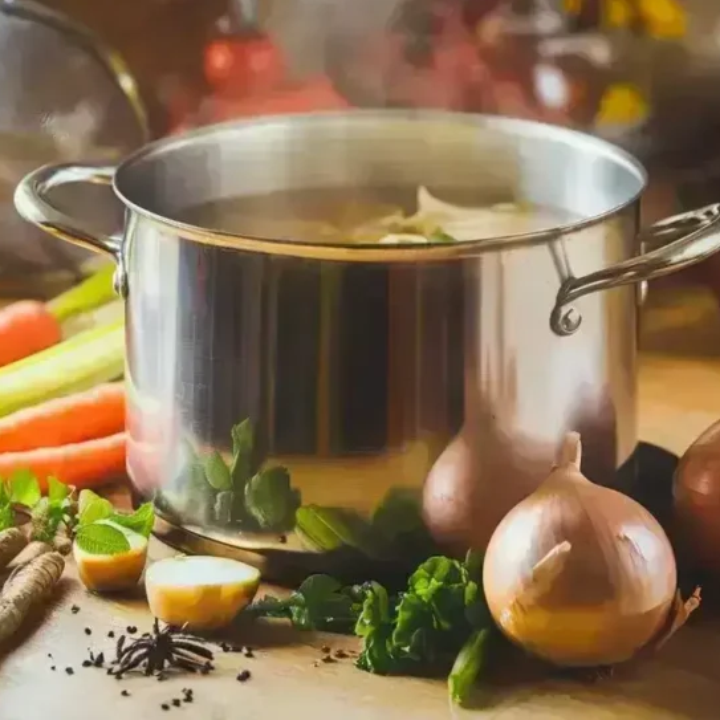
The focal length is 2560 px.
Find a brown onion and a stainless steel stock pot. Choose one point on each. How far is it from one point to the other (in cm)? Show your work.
Brown onion: at (582, 572), depth ≈ 99.5 cm
Stainless steel stock pot: at (369, 328), depth ≈ 104.6 cm
Gap across the image ≈ 12.5 cm
Depth gap = 104.6 - 99.5 = 5.1 cm
Total distance = √(gap across the image² + depth gap²) = √(12.5² + 5.1²) = 13.5 cm
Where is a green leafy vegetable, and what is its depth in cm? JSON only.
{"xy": [402, 621], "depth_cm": 102.3}
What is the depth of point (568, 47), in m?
1.666
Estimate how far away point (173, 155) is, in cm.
118.7
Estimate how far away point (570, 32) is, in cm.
170.2
